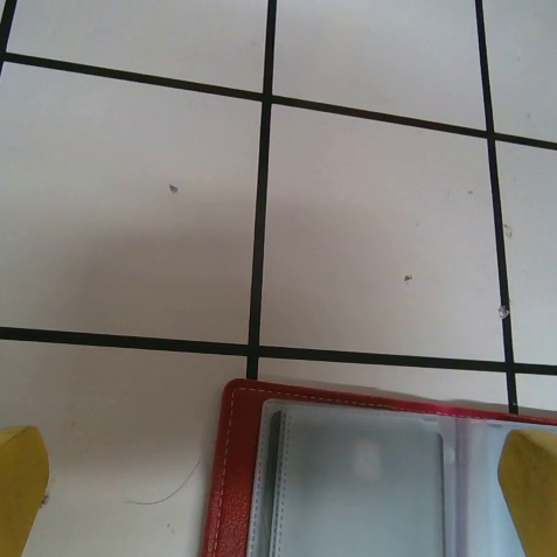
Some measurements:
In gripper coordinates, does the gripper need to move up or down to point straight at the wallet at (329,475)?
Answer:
down
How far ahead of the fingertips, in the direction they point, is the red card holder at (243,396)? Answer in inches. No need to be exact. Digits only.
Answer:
2
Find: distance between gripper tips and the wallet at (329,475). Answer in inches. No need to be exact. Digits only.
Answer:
3
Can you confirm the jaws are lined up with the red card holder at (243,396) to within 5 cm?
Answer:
Yep.
